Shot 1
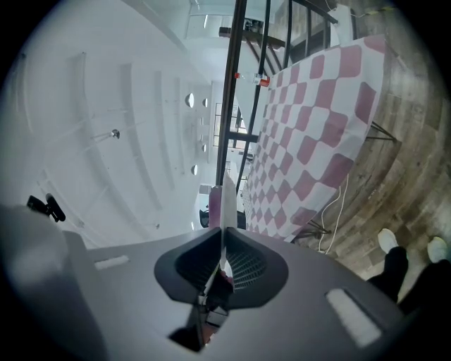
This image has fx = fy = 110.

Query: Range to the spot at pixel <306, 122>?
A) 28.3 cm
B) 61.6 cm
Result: A)
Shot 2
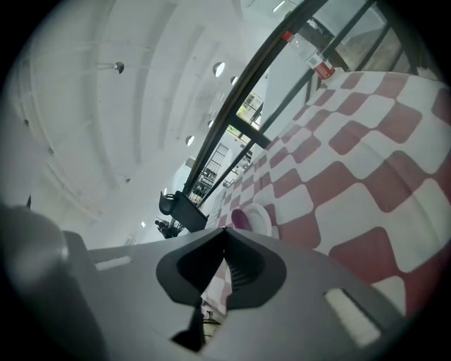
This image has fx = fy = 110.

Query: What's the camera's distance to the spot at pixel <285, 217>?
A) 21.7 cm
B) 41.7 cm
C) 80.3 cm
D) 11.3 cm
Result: A)
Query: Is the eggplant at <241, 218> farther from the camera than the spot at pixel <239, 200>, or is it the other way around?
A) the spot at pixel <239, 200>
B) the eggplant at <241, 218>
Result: A)
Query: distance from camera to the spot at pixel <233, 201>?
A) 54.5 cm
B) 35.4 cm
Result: A)
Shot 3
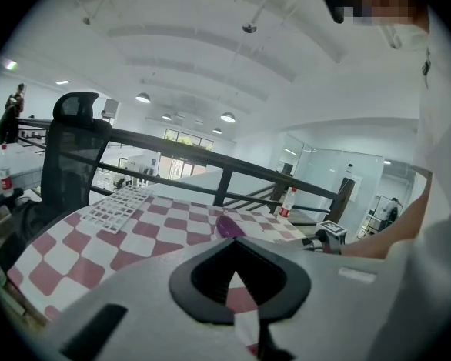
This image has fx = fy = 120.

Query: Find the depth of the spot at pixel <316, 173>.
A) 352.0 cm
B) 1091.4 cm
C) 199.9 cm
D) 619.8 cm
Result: A)
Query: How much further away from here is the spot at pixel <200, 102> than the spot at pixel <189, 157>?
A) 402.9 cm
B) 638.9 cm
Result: A)
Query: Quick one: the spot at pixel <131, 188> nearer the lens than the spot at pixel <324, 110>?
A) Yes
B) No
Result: A)
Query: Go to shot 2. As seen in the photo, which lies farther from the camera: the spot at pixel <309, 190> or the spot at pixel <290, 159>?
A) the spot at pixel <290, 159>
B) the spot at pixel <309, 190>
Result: A)
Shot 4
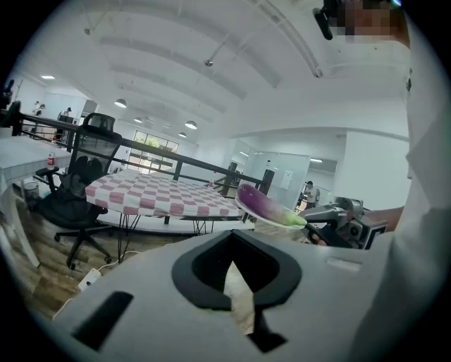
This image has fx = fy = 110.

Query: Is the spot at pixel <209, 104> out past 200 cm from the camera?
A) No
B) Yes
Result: B)
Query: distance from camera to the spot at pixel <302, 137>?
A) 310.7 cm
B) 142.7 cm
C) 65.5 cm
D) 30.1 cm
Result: A)
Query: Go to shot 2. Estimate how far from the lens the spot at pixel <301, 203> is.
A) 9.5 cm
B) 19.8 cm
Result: B)
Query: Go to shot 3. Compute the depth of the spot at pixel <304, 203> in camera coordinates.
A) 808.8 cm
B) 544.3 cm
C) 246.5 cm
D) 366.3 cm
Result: D)
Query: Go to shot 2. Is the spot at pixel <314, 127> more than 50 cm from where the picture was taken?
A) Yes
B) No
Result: B)
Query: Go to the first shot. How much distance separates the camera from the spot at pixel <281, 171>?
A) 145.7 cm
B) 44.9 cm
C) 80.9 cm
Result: B)
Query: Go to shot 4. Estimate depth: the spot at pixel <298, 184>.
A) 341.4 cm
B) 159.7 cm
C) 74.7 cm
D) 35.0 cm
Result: A)
